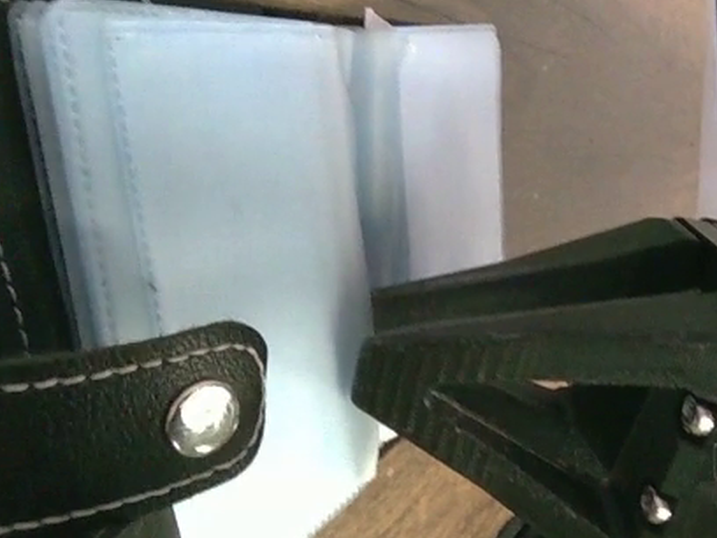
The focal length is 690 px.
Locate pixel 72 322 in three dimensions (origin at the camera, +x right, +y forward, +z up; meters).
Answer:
(-0.038, 0.096, -0.007)

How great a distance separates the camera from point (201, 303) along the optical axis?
4.39 inches

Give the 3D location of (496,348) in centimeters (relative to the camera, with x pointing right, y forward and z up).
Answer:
(2.6, 12.6, -1.5)

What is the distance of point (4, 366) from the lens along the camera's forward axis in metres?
0.074

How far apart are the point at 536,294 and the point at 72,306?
3.81 inches

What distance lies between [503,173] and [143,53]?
15.5 cm

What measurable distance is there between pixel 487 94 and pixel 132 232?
0.116 meters

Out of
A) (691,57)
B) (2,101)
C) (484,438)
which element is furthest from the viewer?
(691,57)

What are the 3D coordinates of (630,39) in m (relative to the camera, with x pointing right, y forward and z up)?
(0.149, 0.365, 0.126)

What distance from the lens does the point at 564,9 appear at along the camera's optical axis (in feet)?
0.899

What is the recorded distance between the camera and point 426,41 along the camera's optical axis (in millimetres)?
157

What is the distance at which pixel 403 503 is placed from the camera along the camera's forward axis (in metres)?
0.189

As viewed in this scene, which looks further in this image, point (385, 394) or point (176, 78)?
point (385, 394)

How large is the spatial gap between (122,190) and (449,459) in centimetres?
8.0

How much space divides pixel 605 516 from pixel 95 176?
111 millimetres

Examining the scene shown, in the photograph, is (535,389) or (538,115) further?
(538,115)

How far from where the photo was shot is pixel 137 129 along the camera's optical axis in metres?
0.100

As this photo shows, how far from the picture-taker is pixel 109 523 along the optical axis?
0.260 feet

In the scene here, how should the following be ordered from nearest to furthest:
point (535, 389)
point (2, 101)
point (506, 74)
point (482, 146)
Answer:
point (2, 101) < point (535, 389) < point (482, 146) < point (506, 74)

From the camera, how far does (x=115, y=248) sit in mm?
99

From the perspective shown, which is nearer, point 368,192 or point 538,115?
point 368,192

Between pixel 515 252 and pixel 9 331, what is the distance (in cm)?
18.7

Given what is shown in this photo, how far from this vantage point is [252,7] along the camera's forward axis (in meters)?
0.131
